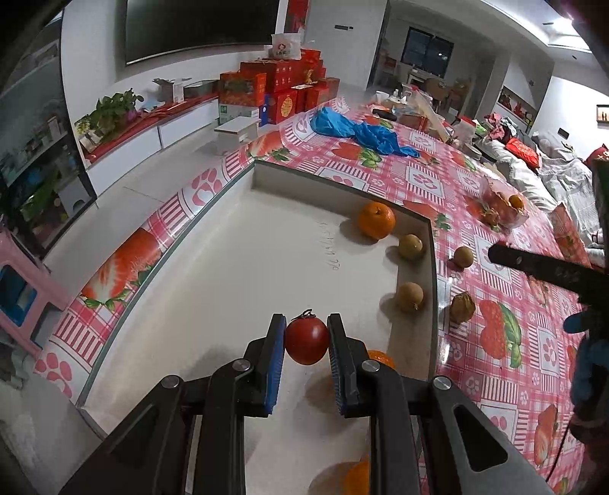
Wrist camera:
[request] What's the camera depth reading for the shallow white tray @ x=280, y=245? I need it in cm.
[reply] 21.8
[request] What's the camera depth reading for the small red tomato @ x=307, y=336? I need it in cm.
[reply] 10.9
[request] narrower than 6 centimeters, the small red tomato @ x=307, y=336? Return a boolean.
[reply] true
